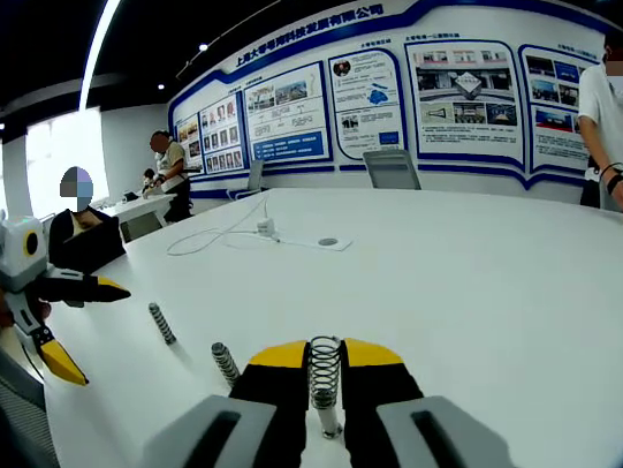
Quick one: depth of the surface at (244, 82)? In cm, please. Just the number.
259.2
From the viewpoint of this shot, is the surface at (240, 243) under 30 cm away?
no
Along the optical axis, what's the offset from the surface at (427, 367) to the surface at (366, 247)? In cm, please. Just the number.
28.1
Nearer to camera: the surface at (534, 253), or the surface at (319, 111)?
surface at (534, 253)
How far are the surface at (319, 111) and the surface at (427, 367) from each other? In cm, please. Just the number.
244.8
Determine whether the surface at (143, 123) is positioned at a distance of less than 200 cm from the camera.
no
